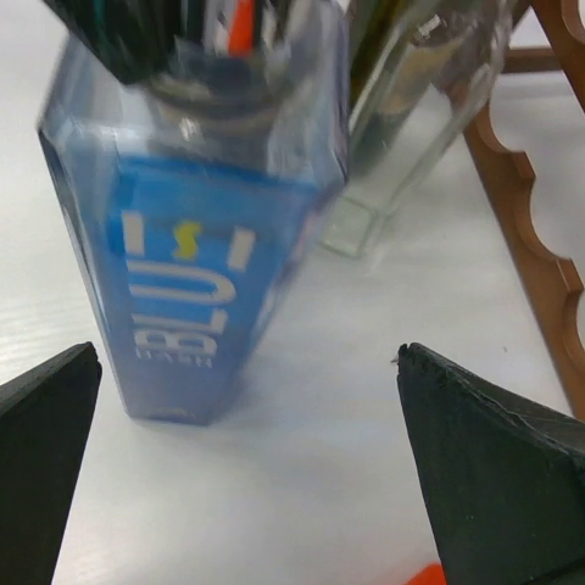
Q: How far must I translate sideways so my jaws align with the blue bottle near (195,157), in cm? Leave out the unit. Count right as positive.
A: -0.9
